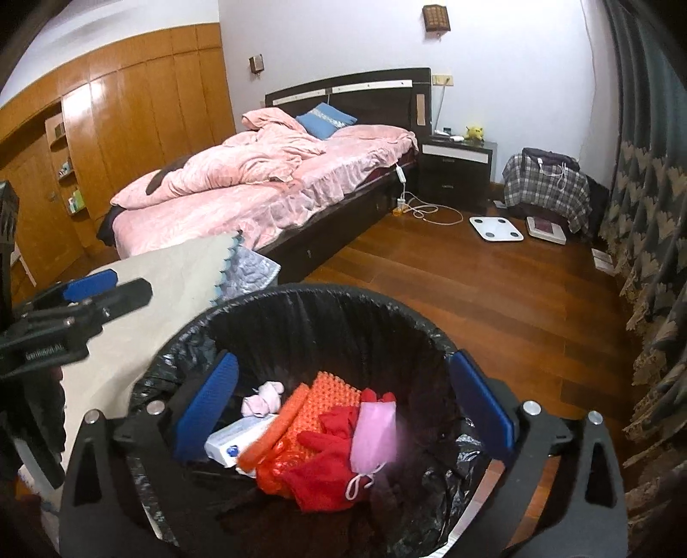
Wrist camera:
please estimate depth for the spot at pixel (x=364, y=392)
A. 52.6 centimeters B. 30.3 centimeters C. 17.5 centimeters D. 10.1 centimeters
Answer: B.
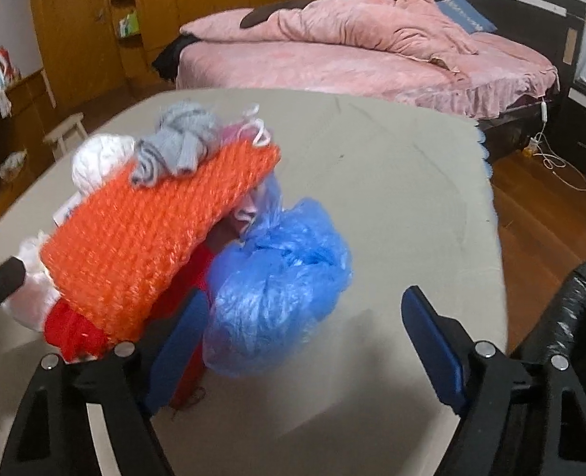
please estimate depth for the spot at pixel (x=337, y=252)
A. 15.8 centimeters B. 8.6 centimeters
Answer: A.
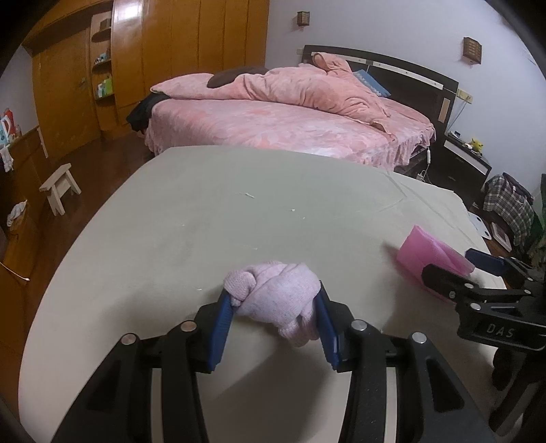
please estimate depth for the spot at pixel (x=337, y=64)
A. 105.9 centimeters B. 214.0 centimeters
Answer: A.
